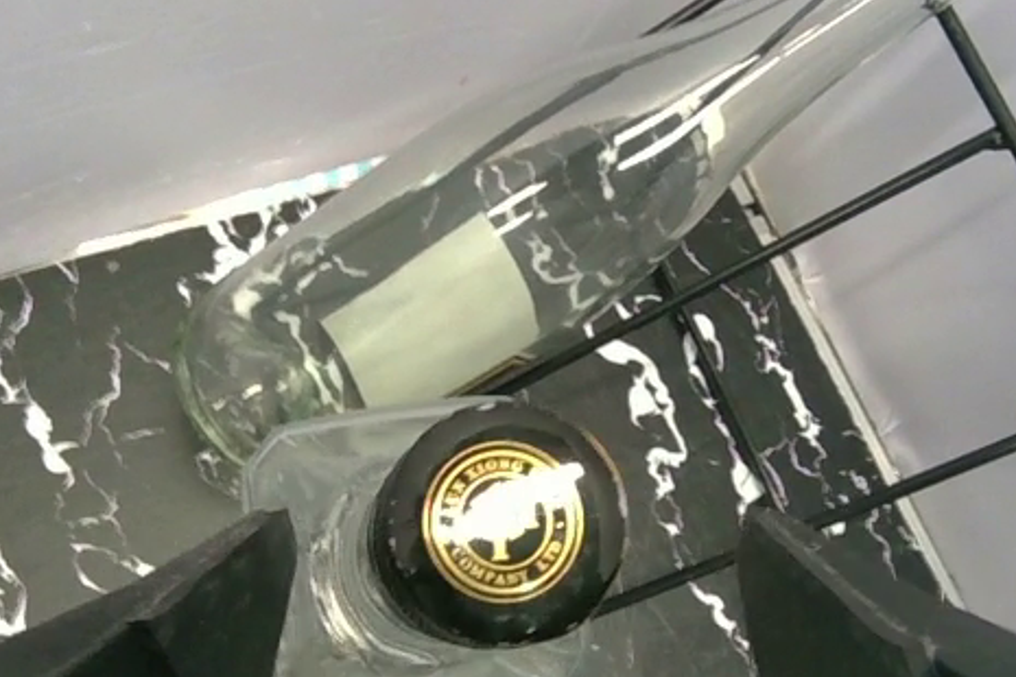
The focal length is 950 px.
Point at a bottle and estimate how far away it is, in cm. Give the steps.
Location: (438, 278)
Endpoints: (558, 71), (678, 240)
Size in the image = sqrt((678 - 558)**2 + (240 - 71)**2) = 207 px
Actual size ~ 7.4 cm
Depth = focal length * actual size / size in the image = 950 * 7.4 / 207 = 34.0 cm
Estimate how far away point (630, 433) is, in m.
0.434
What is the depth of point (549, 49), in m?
0.425
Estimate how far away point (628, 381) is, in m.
0.442
